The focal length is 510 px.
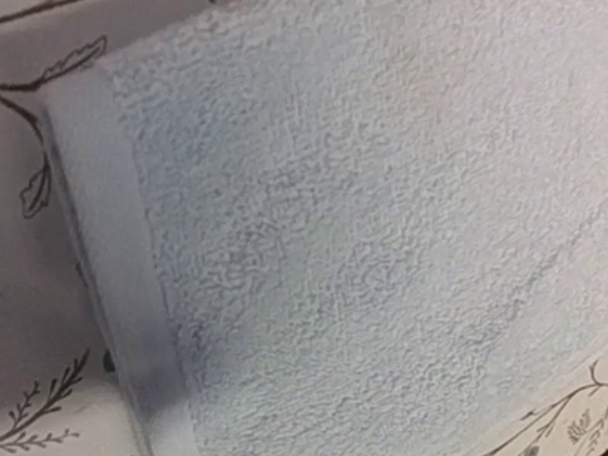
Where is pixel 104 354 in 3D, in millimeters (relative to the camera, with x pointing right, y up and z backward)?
(-46, -30, -110)

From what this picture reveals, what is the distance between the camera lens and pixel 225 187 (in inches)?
4.42

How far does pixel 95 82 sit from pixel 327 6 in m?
0.058

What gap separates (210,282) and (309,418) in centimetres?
5.3

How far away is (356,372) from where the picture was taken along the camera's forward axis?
0.463 feet

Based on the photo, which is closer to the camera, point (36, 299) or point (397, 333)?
point (36, 299)

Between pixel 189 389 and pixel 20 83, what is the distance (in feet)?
0.269

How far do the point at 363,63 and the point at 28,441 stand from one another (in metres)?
0.126

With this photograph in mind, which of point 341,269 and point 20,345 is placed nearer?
point 20,345

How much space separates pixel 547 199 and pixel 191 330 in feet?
0.423

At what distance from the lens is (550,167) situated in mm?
164

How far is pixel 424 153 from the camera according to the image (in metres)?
0.136

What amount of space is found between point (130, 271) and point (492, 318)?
121 millimetres

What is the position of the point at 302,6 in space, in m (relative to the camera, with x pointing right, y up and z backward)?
(0.000, 0.052, -0.112)

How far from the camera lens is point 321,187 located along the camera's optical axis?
123 millimetres

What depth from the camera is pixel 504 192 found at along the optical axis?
154 mm

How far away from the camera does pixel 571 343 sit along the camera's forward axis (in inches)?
7.88

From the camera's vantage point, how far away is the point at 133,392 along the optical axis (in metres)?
0.114

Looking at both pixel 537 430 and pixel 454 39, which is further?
pixel 537 430

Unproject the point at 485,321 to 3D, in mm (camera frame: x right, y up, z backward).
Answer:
(62, -31, -163)

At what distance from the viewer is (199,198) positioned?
110 millimetres

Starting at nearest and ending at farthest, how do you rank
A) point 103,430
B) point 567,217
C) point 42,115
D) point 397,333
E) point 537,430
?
point 42,115
point 103,430
point 397,333
point 567,217
point 537,430

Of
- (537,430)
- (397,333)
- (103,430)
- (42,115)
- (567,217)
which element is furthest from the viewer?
(537,430)
